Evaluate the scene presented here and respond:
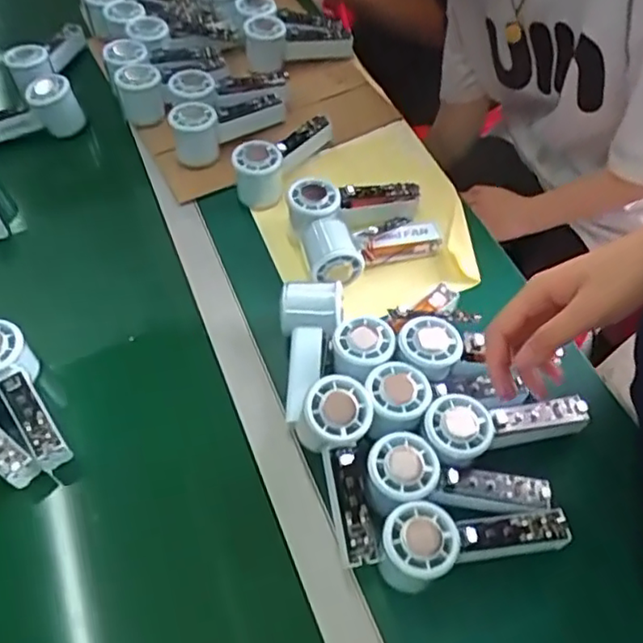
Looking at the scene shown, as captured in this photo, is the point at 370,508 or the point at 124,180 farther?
the point at 124,180

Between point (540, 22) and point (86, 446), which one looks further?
point (540, 22)

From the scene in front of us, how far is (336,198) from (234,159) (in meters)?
0.13

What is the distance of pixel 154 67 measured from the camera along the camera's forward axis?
2.758ft

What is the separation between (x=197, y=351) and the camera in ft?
2.37

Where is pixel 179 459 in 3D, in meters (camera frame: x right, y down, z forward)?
(-0.179, 0.175, 0.794)

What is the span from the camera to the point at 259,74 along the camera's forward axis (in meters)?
0.87

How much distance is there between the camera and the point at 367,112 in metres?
0.90

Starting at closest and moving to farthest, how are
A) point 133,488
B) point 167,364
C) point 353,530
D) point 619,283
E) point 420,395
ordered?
point 619,283 → point 353,530 → point 420,395 → point 167,364 → point 133,488

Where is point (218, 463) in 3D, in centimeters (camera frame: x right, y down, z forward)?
(-13.6, 18.8, 82.8)

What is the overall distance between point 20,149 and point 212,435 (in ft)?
1.43

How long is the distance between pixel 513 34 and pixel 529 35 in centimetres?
2.1

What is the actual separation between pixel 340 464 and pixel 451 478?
0.298ft

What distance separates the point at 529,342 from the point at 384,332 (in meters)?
0.20

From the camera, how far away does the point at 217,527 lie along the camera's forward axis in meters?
0.85

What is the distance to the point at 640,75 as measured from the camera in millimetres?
672

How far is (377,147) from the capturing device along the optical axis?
0.82 metres

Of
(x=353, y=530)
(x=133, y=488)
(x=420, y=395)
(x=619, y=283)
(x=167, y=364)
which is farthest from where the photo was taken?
(x=133, y=488)

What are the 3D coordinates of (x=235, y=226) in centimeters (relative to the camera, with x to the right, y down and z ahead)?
(-10.2, -11.2, 76.1)

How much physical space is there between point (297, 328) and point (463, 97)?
55.9 centimetres

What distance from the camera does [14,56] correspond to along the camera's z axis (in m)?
0.84

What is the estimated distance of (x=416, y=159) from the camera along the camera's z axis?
2.813 ft
